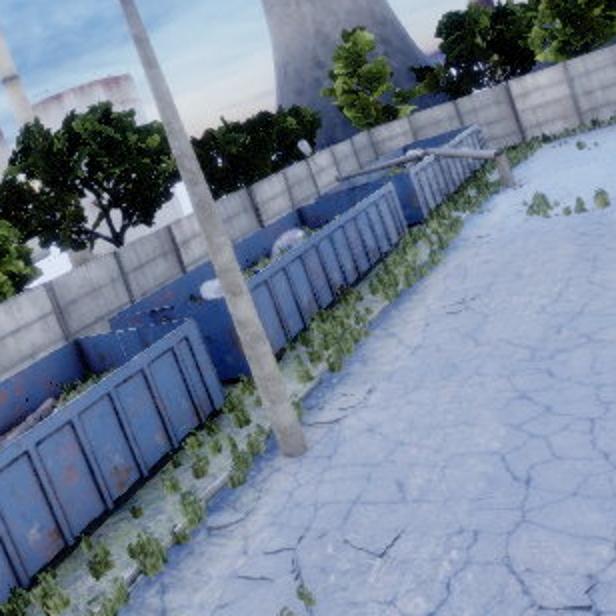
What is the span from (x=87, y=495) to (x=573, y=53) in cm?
3492

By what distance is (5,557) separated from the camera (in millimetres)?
9926

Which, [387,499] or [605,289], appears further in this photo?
[605,289]

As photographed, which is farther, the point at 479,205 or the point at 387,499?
the point at 479,205

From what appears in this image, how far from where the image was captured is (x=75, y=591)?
1008cm

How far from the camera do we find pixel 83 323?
19997 millimetres

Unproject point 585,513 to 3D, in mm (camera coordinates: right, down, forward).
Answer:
(3192, 2366, 8632)

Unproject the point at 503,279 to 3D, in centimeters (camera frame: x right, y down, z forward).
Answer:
(485, -86, 1753)

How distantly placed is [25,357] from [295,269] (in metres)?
8.36

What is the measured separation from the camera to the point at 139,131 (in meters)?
26.2

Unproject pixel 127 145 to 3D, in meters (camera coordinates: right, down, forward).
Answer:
(-7.98, -7.17, 26.59)

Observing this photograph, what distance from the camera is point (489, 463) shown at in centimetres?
1014

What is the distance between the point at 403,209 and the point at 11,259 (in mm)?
15684

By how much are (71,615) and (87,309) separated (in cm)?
1211

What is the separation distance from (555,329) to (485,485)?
16.8 ft

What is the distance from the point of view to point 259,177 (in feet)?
106

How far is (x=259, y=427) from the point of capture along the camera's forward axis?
12.9m

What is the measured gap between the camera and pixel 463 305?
54.3 ft

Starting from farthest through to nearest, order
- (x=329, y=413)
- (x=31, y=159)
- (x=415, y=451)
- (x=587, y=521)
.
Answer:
1. (x=31, y=159)
2. (x=329, y=413)
3. (x=415, y=451)
4. (x=587, y=521)

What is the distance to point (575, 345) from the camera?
12.8 metres

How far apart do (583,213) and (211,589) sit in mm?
16613

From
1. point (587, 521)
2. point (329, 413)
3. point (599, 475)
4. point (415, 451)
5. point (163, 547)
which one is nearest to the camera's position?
point (587, 521)

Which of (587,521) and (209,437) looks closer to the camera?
(587,521)
